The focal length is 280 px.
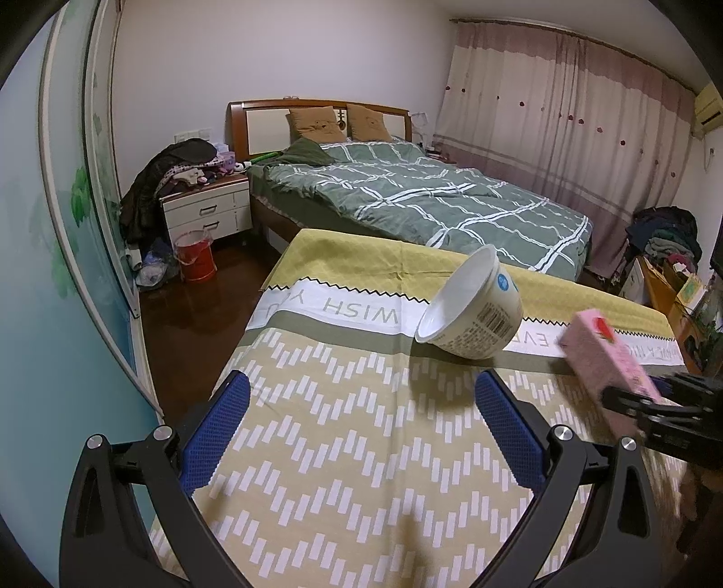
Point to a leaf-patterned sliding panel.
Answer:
[76, 203]

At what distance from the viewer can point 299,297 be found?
0.837 ft

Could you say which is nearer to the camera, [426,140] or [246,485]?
[246,485]

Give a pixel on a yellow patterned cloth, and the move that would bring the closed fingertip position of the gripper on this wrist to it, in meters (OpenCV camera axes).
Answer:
[343,452], offset (-0.009, 0.057, 0.016)

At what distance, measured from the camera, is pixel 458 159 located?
288.0 centimetres

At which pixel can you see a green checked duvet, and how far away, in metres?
[429, 199], 1.127 metres

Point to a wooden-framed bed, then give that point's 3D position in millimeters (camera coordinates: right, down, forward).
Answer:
(406, 190), at (219, -484, 1179)

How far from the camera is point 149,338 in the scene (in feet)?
3.559

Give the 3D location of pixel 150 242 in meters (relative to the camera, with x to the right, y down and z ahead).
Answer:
(-1.303, -0.345, 1.355)

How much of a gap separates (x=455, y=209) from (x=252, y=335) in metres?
1.048

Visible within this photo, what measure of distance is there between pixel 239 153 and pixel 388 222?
1470 mm

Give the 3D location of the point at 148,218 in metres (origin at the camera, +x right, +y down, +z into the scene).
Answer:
(-1.258, -0.477, 1.263)

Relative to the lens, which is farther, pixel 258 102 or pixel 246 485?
pixel 258 102

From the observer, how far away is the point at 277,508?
113 millimetres

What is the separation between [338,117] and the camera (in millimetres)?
2031

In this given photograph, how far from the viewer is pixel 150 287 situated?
1.345m

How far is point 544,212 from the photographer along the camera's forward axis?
132.7 centimetres

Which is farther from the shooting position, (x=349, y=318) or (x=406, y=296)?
(x=406, y=296)

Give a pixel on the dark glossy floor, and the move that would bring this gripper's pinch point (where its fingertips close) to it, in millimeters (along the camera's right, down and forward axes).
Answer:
(198, 311), offset (-831, 38, 1143)

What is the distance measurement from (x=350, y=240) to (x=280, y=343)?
0.500 ft

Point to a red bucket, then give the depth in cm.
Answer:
(194,256), 136.2 cm

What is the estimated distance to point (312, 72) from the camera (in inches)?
67.52

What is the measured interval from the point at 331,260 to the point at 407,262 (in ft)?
0.270
